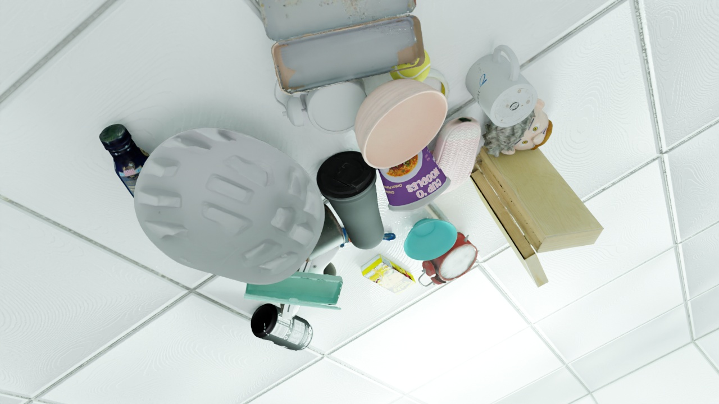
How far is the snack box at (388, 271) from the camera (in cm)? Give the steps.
Opposite edges: (367, 262), (409, 286)
Physical span across the view ~ 11.5 cm
Span in pixels = sqrt((409 - 367)**2 + (286 - 262)**2) = 48 px
Focal length ~ 520 px
Depth = focal length * physical span / span in pixels = 520 * 11.5 / 48 = 124.6 cm
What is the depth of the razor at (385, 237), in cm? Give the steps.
Opposite edges: (340, 245), (395, 238)
Physical span across the view ~ 11.8 cm
Span in pixels = sqrt((395 - 340)**2 + (245 - 238)**2) = 55 px
Depth = focal length * physical span / span in pixels = 520 * 11.8 / 55 = 111.6 cm
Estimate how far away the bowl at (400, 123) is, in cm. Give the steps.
Opposite edges: (354, 122), (443, 122)
Physical span across the view ~ 13.5 cm
Span in pixels = 443 - 354 = 89 px
Depth = focal length * physical span / span in pixels = 520 * 13.5 / 89 = 78.9 cm
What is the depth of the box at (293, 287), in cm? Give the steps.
Opposite edges: (247, 284), (340, 293)
Physical span across the view ~ 17.9 cm
Span in pixels = sqrt((340 - 247)**2 + (293 - 284)**2) = 93 px
Depth = focal length * physical span / span in pixels = 520 * 17.9 / 93 = 100.1 cm
